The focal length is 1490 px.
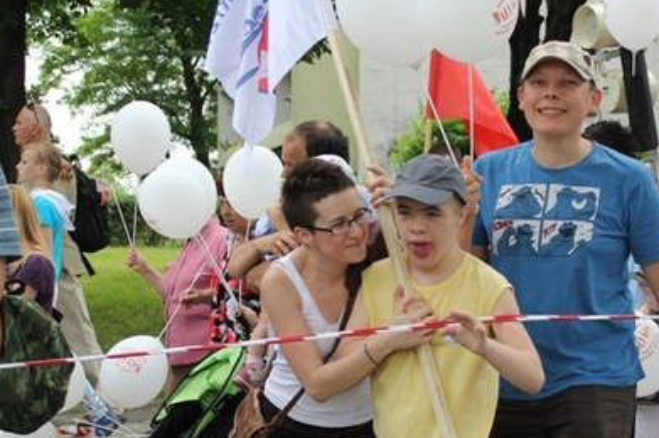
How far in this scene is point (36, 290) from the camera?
20.6ft

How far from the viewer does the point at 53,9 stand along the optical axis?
55.7 ft

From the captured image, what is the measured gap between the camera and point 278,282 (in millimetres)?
4387

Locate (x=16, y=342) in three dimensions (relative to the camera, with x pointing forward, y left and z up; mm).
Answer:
(4259, 899, -355)

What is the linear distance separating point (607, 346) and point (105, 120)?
126ft

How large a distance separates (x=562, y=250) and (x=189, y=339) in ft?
12.9

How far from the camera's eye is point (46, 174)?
26.5 feet

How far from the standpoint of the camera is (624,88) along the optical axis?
36.5 ft

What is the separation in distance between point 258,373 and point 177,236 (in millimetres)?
2107

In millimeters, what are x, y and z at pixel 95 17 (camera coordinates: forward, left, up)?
(39764, 6218, 5339)

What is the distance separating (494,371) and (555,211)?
59 centimetres

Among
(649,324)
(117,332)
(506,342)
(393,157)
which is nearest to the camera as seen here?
(506,342)

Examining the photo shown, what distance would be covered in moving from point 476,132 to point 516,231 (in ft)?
4.85

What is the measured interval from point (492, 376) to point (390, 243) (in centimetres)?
47

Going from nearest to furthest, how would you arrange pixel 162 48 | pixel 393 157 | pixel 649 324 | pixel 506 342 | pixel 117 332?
pixel 506 342, pixel 649 324, pixel 117 332, pixel 393 157, pixel 162 48

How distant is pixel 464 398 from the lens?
13.2 ft

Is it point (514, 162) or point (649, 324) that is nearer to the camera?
point (514, 162)

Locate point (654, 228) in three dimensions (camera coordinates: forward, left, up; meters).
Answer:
(4.41, -0.96, -0.03)

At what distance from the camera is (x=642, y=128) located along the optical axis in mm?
10391

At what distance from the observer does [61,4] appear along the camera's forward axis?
53.5 feet

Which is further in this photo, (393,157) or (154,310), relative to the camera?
(393,157)

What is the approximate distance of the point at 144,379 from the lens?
7.65 m

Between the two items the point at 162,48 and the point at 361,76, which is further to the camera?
the point at 162,48
